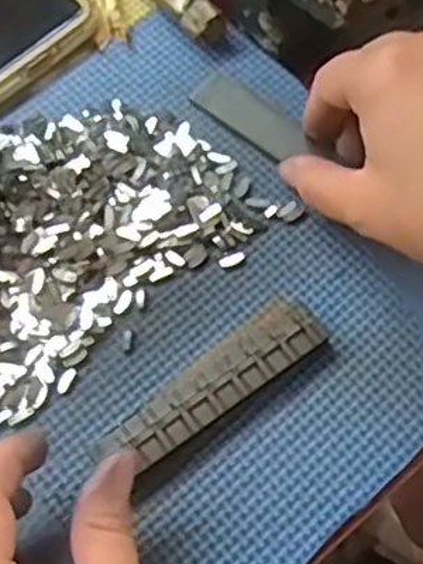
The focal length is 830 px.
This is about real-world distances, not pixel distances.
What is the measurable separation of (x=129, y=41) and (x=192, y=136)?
0.07 m

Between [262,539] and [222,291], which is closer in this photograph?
[262,539]

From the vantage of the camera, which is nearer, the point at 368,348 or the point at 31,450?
the point at 31,450

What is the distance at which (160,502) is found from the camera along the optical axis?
0.972ft

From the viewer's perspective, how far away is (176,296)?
0.34 metres

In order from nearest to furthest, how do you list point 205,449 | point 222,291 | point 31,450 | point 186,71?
point 31,450 → point 205,449 → point 222,291 → point 186,71

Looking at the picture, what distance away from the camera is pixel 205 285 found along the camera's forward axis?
338 mm

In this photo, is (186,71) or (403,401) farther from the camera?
(186,71)

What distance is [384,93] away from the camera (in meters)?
0.29

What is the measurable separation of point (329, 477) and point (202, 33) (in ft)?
0.68

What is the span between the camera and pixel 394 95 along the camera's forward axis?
11.18 inches

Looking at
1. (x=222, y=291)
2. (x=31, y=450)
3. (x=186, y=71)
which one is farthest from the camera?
(x=186, y=71)

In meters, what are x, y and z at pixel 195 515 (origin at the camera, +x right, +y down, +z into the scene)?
(-0.006, 0.084, 0.295)

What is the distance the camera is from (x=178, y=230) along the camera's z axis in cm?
34.3

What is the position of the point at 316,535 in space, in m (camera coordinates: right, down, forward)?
(0.038, 0.092, 0.292)

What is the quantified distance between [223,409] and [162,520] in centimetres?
4.6

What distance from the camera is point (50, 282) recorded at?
331 millimetres

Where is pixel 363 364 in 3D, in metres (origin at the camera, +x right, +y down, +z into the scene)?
(0.059, 0.032, 0.318)

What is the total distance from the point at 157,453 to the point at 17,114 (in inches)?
6.81

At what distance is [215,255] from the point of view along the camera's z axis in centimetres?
34.2

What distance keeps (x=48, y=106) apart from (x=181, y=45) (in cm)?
6.8

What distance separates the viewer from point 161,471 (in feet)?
0.98

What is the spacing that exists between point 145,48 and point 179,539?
0.744 feet
